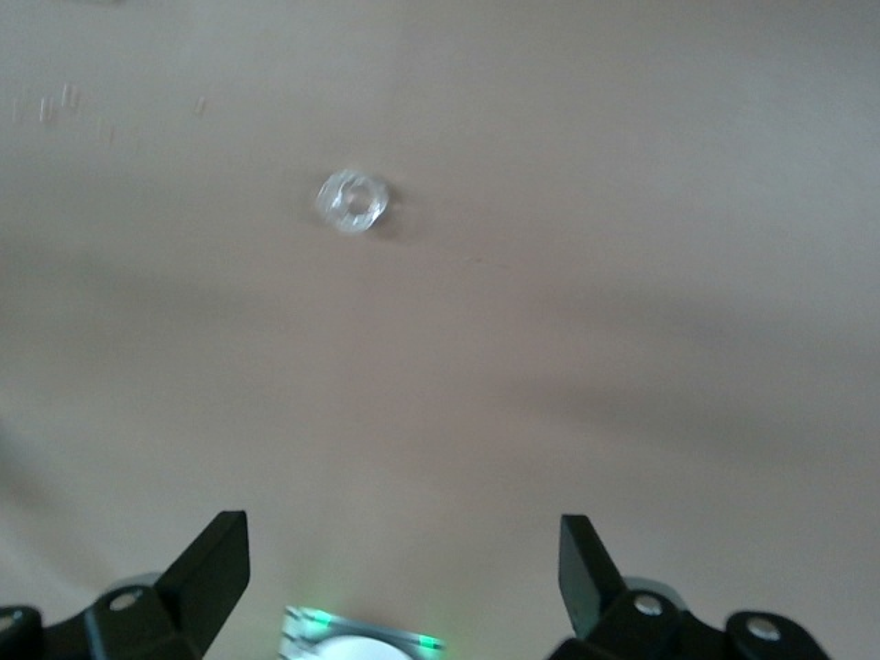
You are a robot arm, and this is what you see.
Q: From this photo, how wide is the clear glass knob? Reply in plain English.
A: It measures about 2 inches.
